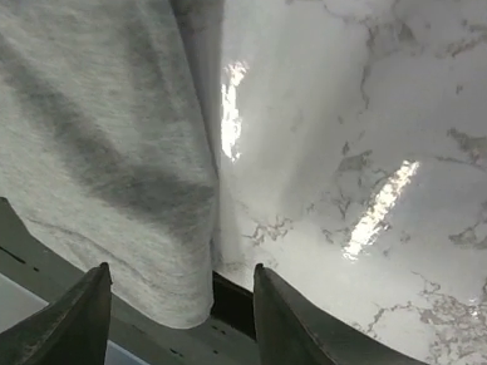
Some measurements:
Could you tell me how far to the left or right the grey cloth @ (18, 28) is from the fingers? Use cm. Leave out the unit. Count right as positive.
-3.9
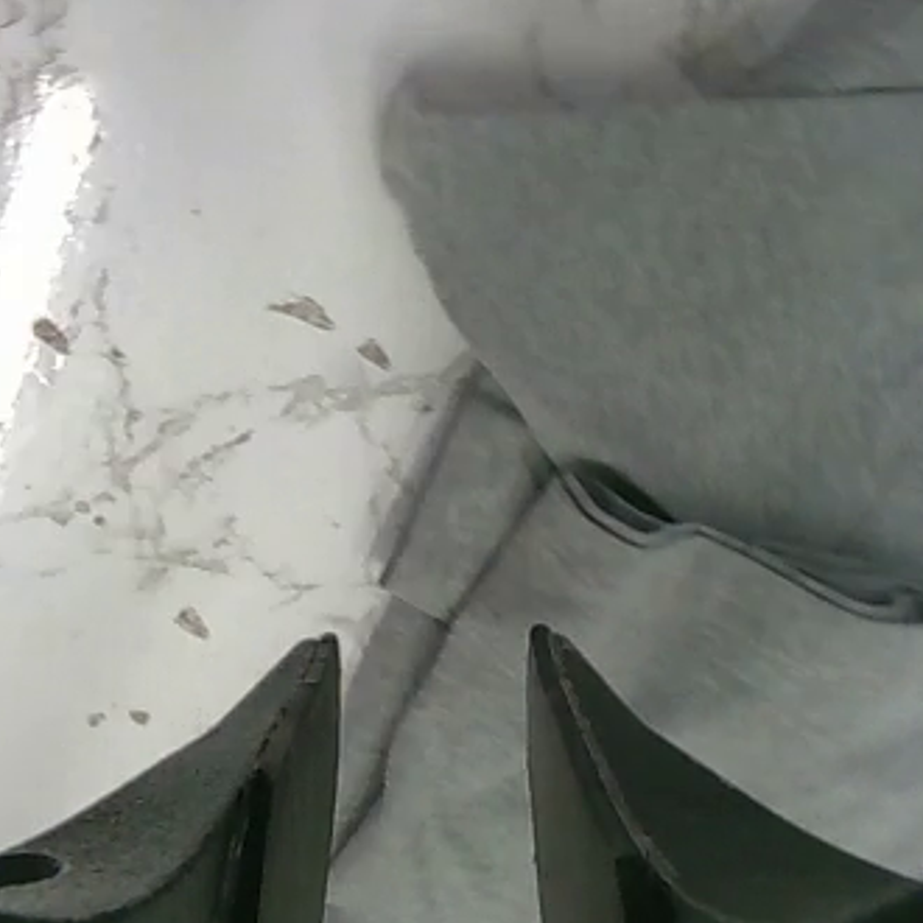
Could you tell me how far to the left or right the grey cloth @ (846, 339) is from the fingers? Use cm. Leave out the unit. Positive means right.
10.6
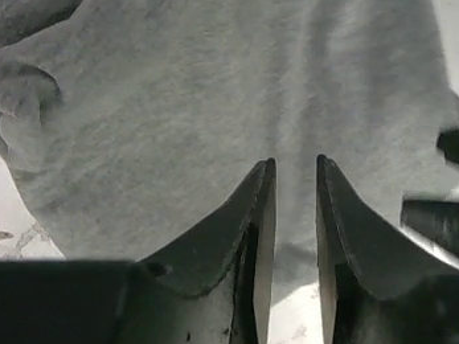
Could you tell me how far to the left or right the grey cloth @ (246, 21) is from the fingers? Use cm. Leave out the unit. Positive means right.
-1.8
